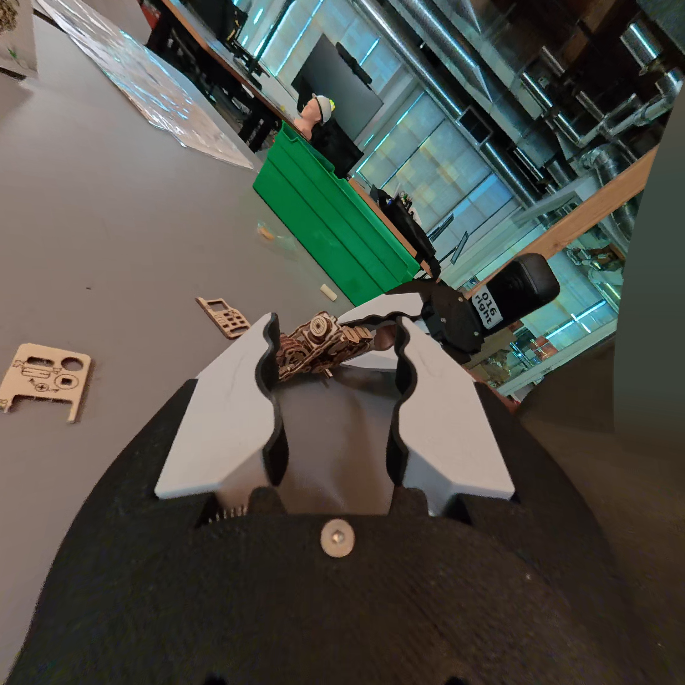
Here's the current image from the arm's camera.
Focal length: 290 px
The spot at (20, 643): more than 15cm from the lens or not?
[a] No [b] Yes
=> [a]
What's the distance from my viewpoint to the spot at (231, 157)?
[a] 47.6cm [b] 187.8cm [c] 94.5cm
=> [a]
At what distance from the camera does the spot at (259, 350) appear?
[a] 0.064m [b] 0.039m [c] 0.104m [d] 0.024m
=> [c]
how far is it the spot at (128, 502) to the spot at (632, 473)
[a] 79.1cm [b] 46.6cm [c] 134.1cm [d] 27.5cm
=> [d]
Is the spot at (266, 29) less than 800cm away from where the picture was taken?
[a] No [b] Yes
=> [b]
